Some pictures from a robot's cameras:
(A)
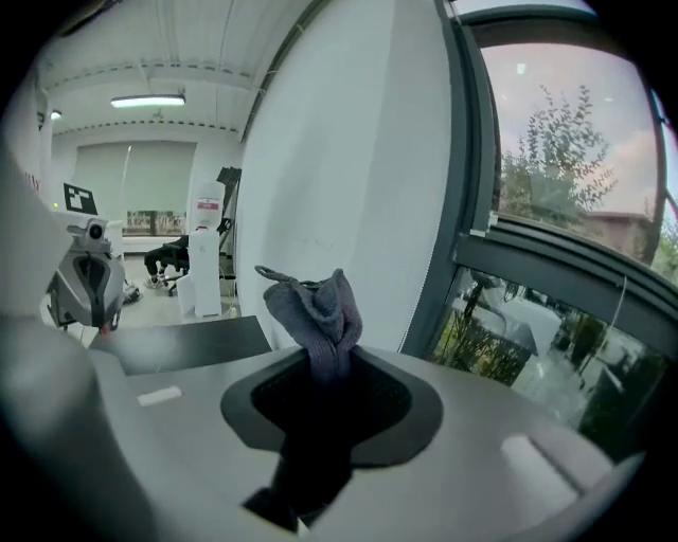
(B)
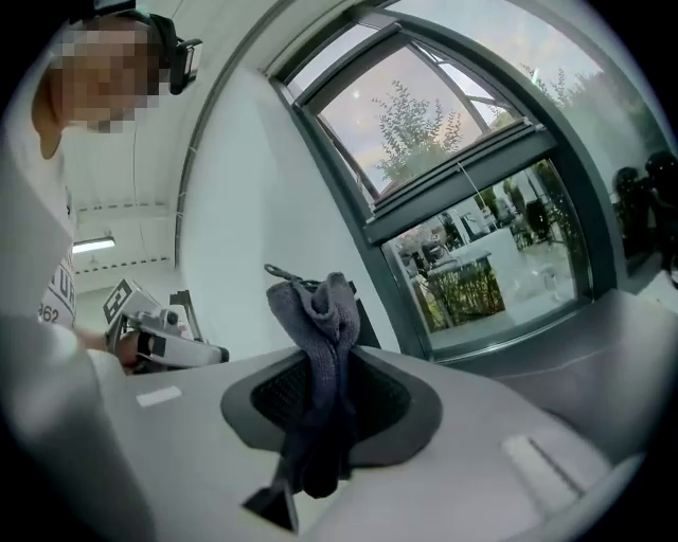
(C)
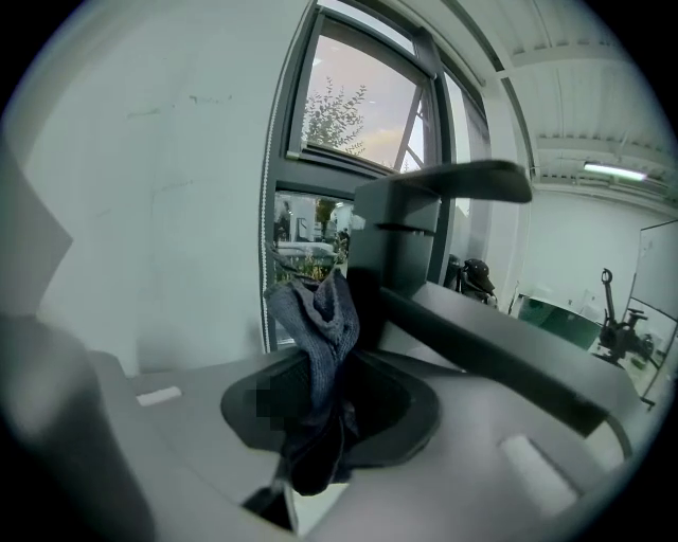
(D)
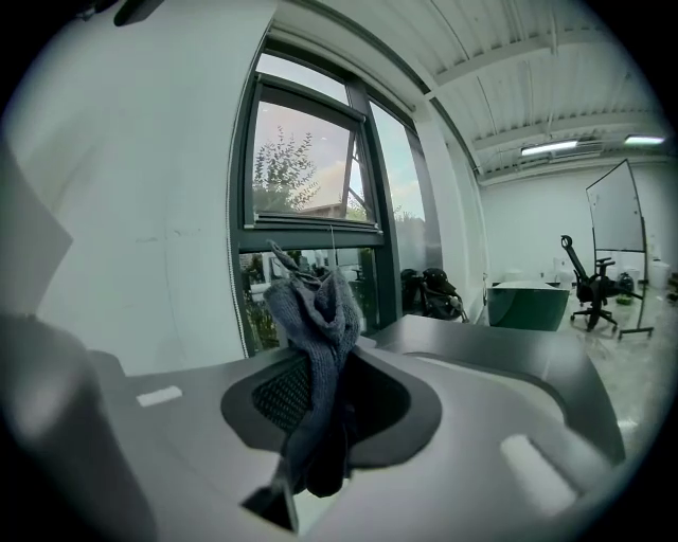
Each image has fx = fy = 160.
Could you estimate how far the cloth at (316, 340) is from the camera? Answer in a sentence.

That's 8.2 cm.

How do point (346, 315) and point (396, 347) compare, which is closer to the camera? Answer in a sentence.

Point (346, 315) is the nearer one.

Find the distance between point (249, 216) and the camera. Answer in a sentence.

It's 48.6 cm away.

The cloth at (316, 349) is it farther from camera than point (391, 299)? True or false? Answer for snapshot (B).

False.

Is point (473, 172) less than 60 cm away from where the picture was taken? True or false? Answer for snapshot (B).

True.

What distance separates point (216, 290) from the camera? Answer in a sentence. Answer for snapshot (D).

I'd estimate 22.0 cm.

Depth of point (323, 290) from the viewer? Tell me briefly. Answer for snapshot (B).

Maybe 9.6 cm.

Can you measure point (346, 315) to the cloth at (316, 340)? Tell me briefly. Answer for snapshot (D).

About 2.1 cm, straight-line.

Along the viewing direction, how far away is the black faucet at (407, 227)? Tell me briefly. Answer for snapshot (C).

Roughly 9.2 cm.

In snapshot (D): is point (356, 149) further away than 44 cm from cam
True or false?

True.

